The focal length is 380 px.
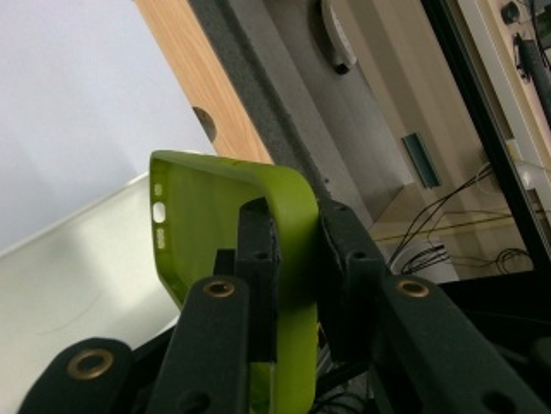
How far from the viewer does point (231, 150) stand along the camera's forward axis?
46.6cm

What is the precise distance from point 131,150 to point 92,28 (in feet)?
0.414

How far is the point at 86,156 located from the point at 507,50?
120.8 centimetres

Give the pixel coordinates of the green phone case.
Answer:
(204, 218)

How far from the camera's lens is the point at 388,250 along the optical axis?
158.8 cm

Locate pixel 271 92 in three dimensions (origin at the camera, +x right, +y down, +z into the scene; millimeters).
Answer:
(-19, -465, 1518)

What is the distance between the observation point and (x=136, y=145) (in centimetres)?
35.7

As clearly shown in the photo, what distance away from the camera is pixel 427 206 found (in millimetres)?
1432

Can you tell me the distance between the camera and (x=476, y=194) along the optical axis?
1314 millimetres

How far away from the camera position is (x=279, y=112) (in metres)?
1.521

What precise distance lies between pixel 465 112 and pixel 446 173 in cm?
21.9

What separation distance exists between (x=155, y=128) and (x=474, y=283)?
1.076 meters

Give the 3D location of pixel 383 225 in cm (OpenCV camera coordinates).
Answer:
(47.9, 8.1, 169.6)

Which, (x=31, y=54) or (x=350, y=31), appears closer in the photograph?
(x=31, y=54)

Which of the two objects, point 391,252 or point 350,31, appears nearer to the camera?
point 350,31

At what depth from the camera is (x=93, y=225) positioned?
0.310 m

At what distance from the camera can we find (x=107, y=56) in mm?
358

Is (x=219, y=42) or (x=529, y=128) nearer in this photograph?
(x=529, y=128)
